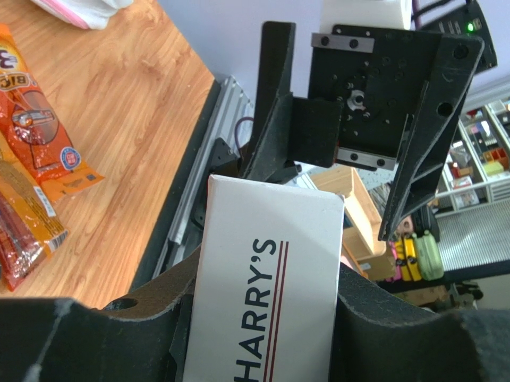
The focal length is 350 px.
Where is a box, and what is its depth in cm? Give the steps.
Pixel: (265, 297)
Opposite edges: (196, 278), (337, 295)
Size in pixels = sqrt((337 - 196)**2 + (295 - 278)**2) = 142 px
True size ~ 3.6 cm
Depth = focal length * true size / size in pixels = 350 * 3.6 / 142 = 8.9 cm
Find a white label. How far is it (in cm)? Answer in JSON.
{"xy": [38, 190], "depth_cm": 31.0}
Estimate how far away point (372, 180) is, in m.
2.700
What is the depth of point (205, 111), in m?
0.675
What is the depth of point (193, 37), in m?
0.707
